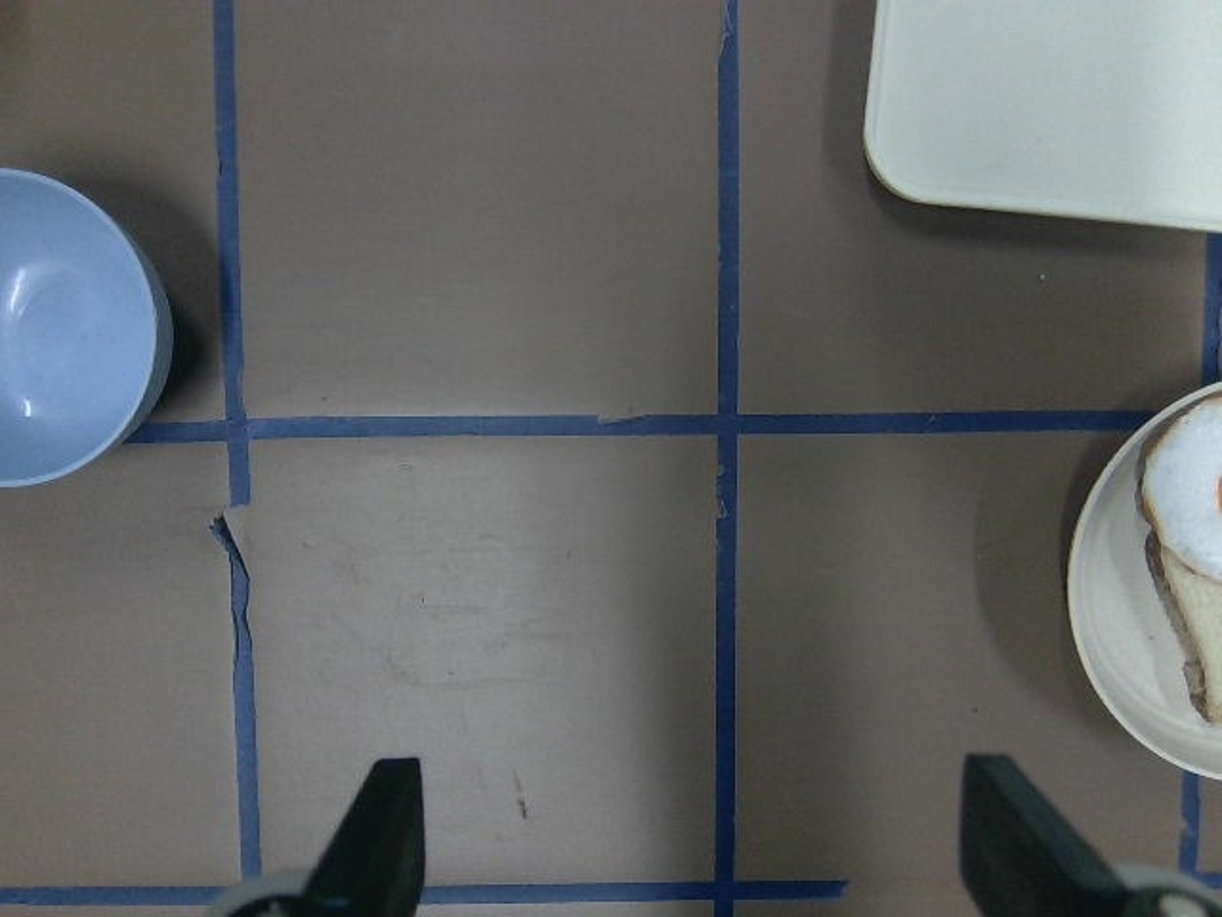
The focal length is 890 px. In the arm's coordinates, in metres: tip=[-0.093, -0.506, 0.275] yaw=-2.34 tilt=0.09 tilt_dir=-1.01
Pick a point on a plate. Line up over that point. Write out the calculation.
Plate: at (1127, 640)
Where the gripper would land: (634, 564)
Gap right in the image ~ 0.243 m
Gap up in the image ~ -0.043 m
Image right, in the arm's axes = (cos(yaw), sin(yaw)) = (cos(-2.34), sin(-2.34)) = (-0.696, -0.718)
Image up, in the arm's axes = (-sin(yaw), cos(yaw)) = (0.718, -0.696)
Move = gap right * image right + gap up * image up = 0.243 * (-0.696, -0.718) + (-0.043) * (0.718, -0.696) = (-0.200, -0.145) m
Goal = tip + move = (-0.093, -0.506) + (-0.200, -0.145) = (-0.293, -0.651) m
Length of the move = sqrt((-0.200)**2 + (-0.145)**2) = 0.247 m
Lined up already (within 0.02 m)? 0.247 >= 0.02, so no
